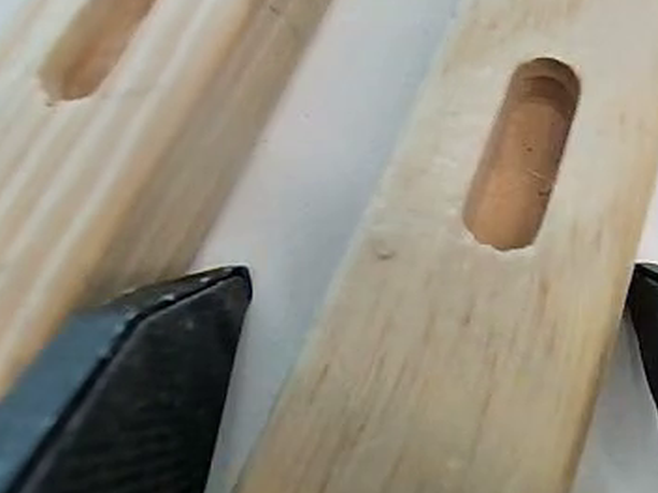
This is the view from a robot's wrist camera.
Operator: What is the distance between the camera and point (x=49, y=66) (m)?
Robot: 0.111 m
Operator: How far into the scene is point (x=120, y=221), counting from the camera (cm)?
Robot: 9.6 cm
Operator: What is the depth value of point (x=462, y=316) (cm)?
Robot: 7.6 cm
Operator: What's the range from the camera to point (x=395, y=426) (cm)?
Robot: 7.2 cm
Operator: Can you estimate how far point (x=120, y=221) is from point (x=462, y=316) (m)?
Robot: 0.056 m
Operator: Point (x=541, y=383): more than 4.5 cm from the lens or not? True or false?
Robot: true
